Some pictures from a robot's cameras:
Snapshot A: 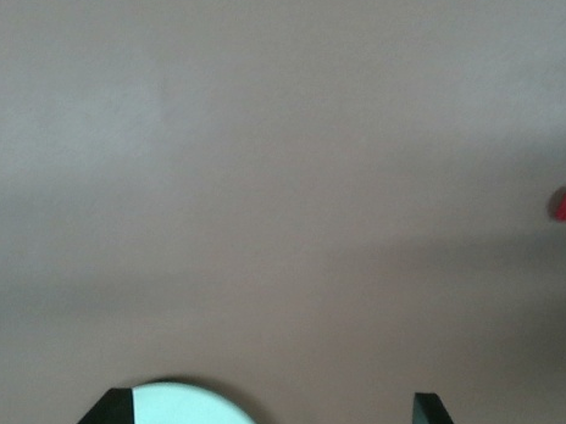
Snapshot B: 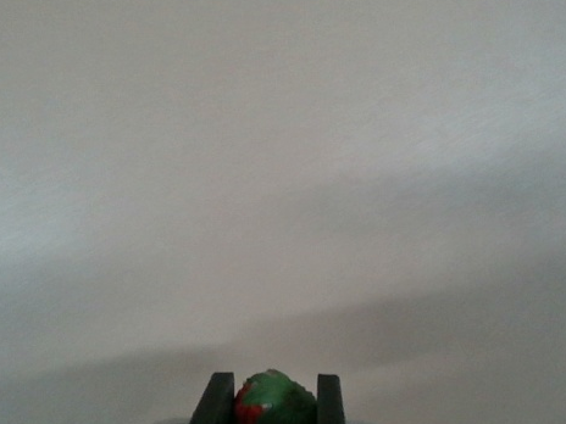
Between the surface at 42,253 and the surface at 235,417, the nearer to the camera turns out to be the surface at 235,417.
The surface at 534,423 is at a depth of 263 millimeters.
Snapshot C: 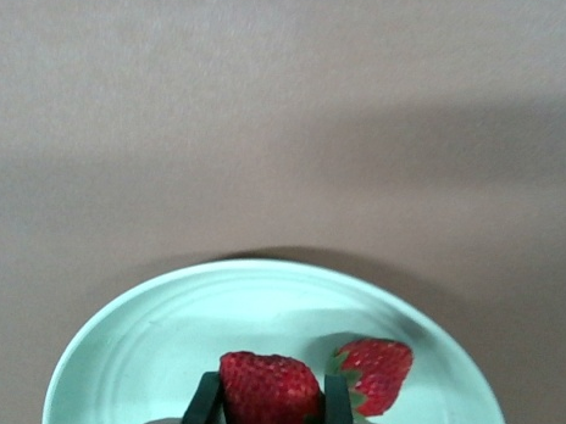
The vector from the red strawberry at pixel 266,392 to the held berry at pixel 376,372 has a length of 57 millimeters.
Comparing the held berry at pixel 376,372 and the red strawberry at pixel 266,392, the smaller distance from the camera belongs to the red strawberry.
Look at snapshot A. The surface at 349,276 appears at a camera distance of 437 millimeters.
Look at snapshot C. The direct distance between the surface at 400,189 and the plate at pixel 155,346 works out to 126 millimeters.
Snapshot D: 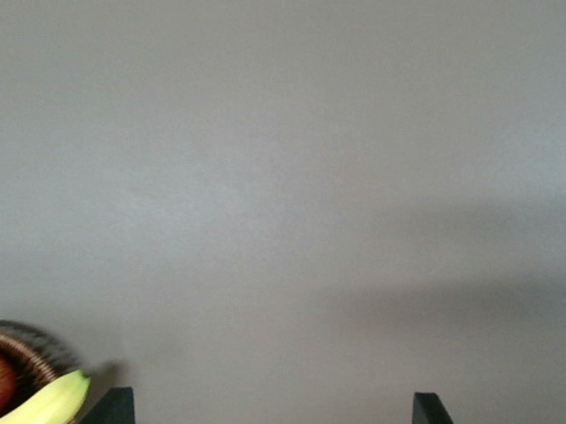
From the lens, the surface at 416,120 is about 422 millimeters away.
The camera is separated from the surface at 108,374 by 461 millimeters.
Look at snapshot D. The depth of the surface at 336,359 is 433 millimeters.
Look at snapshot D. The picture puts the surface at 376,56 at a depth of 426 millimeters.
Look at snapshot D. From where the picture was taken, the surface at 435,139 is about 420 millimeters away.
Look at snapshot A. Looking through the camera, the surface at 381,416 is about 458 millimeters away.
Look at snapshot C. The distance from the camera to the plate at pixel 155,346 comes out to 209 millimeters.
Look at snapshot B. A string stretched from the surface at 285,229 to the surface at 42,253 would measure 123 millimeters.
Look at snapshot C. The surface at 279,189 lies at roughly 190 millimeters from the camera.
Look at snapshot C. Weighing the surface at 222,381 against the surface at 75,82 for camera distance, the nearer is the surface at 222,381.
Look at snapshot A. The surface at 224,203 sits 435 millimeters from the camera.
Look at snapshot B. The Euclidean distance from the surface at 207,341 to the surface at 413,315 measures 113 millimeters.
